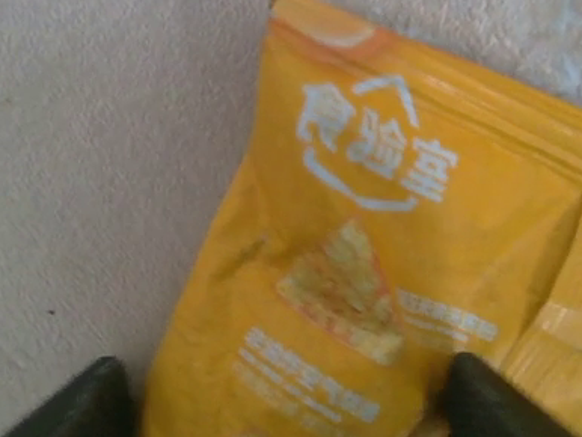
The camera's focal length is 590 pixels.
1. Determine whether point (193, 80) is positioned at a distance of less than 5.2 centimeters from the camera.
no
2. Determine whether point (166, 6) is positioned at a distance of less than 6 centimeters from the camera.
no
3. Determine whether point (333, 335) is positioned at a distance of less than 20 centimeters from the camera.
yes
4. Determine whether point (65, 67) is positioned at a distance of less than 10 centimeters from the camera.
yes
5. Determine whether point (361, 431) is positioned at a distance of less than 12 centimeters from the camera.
yes
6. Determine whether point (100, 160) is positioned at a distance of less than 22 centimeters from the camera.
yes
